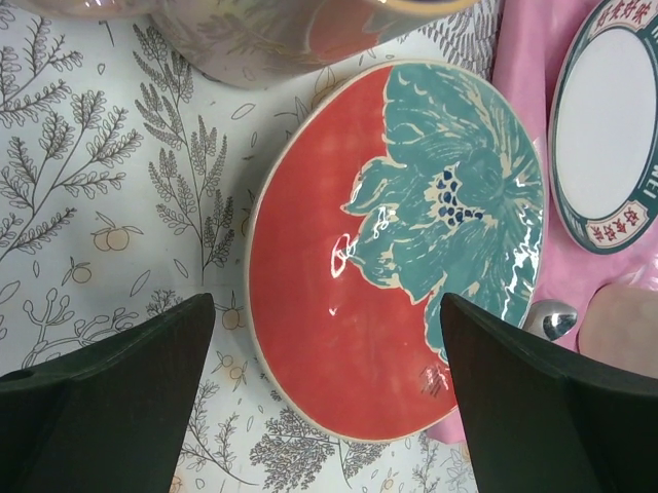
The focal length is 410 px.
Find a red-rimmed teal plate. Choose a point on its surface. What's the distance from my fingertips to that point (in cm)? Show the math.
Where the fingertips would meet: at (325, 303), depth ~ 14.9 cm
Red-rimmed teal plate: at (392, 247), depth ~ 23.4 cm
Forward = object depth - fingertip depth = 23.4 - 14.9 = 8.5 cm
Right of the fingertips ~ 3.8 cm
Down from the fingertips ~ -2.1 cm
Total distance = sqrt(forward**2 + right**2 + down**2) = sqrt(8.5**2 + 3.8**2 + (-2.1)**2) = 9.5 cm
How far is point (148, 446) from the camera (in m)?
0.10
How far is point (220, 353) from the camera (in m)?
0.20
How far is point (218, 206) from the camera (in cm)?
19.1
